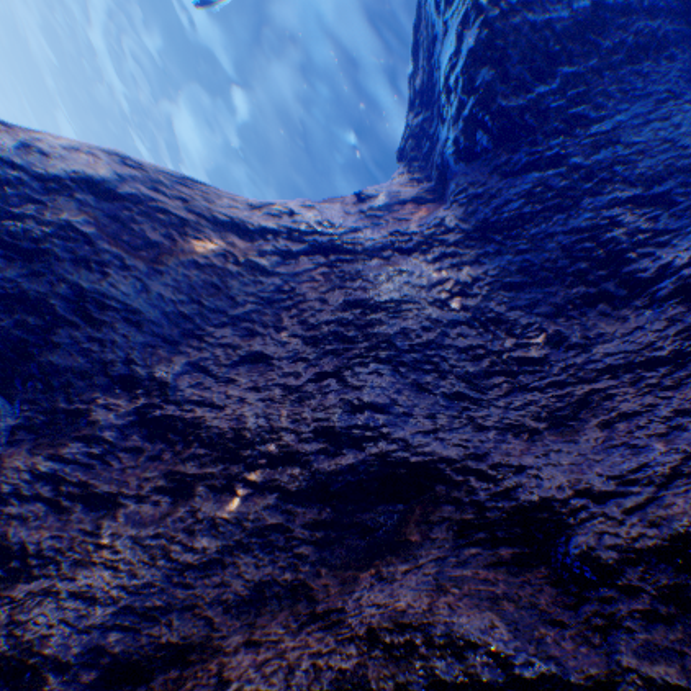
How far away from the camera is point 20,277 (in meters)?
3.02

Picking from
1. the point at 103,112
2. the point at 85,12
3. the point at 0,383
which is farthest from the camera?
the point at 103,112

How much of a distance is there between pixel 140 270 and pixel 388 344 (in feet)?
5.10

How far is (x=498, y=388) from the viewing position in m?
2.67

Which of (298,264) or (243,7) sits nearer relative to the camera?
(298,264)

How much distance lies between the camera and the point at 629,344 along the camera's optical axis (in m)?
2.47

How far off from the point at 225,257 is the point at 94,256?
77cm

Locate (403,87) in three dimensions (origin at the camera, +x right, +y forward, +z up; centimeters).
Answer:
(119, 1108, 507)

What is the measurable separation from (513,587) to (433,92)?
4.25 meters

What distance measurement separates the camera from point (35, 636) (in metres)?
1.90

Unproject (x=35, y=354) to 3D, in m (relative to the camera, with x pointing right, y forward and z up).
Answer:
(-1.67, 2.90, -0.07)

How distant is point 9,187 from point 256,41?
1324 cm

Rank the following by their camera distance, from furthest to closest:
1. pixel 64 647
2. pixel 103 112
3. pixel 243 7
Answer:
pixel 103 112
pixel 243 7
pixel 64 647

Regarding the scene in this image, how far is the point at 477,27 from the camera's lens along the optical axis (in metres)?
3.58

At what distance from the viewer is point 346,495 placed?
89.2 inches

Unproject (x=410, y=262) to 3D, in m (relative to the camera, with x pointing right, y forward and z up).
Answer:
(0.43, 3.45, 0.51)

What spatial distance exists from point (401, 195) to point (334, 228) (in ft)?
2.62

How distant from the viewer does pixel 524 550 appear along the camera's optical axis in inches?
71.9

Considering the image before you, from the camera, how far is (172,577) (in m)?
2.10

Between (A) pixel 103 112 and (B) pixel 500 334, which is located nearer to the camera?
(B) pixel 500 334

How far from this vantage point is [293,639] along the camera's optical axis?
1.77 m

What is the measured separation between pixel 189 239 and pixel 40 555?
2.08m

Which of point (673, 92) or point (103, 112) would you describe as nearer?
point (673, 92)
